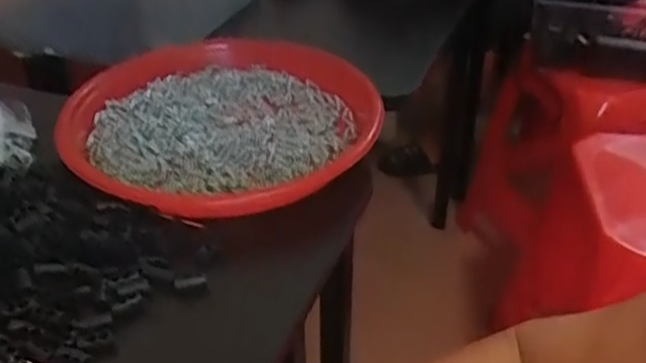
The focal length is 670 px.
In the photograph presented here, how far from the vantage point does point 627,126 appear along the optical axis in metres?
1.205

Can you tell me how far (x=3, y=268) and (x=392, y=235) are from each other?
115.0 cm

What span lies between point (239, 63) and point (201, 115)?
8.1cm

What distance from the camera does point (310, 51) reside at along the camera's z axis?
57.1 centimetres

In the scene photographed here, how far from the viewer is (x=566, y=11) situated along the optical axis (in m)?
1.084

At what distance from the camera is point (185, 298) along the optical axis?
39.5 centimetres

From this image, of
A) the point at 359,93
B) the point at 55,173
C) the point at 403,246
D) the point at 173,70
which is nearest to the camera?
the point at 55,173

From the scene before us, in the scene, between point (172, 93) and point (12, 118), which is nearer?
point (12, 118)

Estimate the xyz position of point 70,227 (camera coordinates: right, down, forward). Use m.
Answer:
(-0.152, 0.028, 0.403)

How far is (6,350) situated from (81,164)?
0.473 feet

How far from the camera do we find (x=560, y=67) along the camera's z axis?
1151 mm

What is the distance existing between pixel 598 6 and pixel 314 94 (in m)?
0.774

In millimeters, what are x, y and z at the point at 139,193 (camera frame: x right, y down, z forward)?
(-118, 8, 429)

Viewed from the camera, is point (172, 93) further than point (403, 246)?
No

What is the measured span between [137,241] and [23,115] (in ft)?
0.554

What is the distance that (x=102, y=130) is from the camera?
1.670 feet

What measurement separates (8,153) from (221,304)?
19.6 cm

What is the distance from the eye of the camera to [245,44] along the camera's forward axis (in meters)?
0.595

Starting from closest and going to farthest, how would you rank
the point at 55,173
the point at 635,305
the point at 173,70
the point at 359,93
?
the point at 635,305
the point at 55,173
the point at 359,93
the point at 173,70

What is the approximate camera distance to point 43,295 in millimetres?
365

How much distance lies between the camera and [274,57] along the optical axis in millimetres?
581

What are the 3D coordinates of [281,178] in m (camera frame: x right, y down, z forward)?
(-0.029, -0.002, 0.466)

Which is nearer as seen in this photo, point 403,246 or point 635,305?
point 635,305
